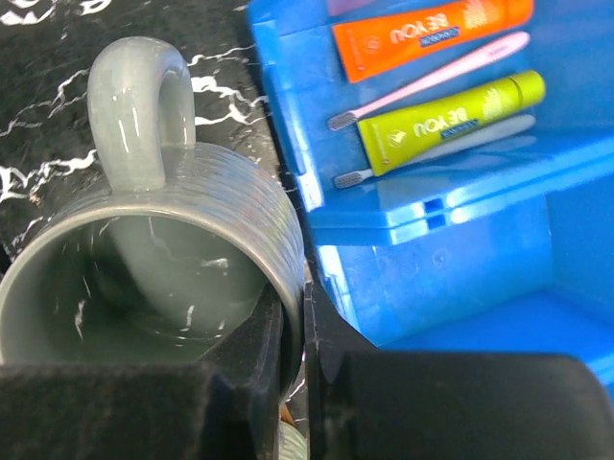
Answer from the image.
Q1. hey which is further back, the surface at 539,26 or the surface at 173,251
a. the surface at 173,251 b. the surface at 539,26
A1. b.

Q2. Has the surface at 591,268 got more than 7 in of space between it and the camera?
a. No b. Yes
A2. b.

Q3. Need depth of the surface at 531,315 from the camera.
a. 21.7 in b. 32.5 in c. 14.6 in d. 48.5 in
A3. c.

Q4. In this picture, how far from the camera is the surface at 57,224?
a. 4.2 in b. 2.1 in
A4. a.

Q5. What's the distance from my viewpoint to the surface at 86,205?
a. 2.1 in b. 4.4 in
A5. b.

